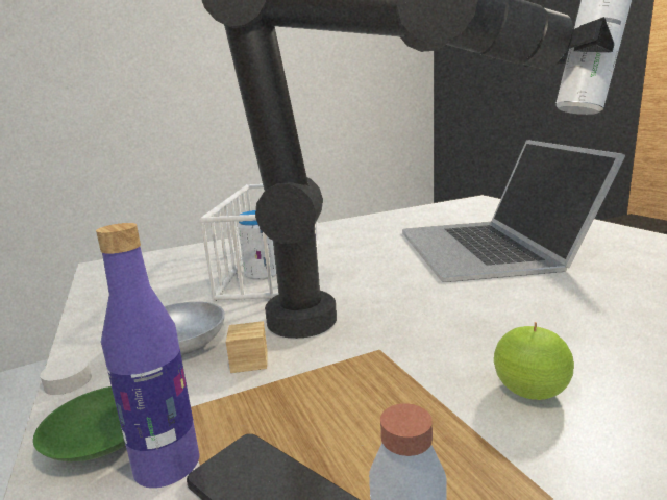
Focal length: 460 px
Input: The bowl at (81, 428) further away than the cube at (246, 347)? Write 1 for yes and 0 for no.
Output: 0
Input: The spot at pixel (220, 310) further away than the cap at (66, 376)? Write 1 for yes and 0 for no.
Output: 1
Input: The spot at pixel (646, 228) further away than the bottle at (145, 366)? Write 1 for yes and 0 for no.
Output: 1
Input: The spot at pixel (107, 7) further away than the spot at pixel (152, 471)? Write 1 for yes and 0 for no.
Output: 1
Input: The spot at pixel (114, 175) further away than the spot at pixel (437, 429)? Write 1 for yes and 0 for no.
Output: 1
Input: So how far is the spot at pixel (646, 228) from the bowl at (81, 428) (inches)?
Output: Best guess: 76.7 inches.
Input: If I'm looking through this camera, how far away is the spot at pixel (241, 350) (inches)?
Output: Depth: 22.6 inches.
Input: How far do you reckon the cap at (66, 376) is from the bottle at (145, 366) (inches)?
Output: Roughly 10.2 inches in a straight line.
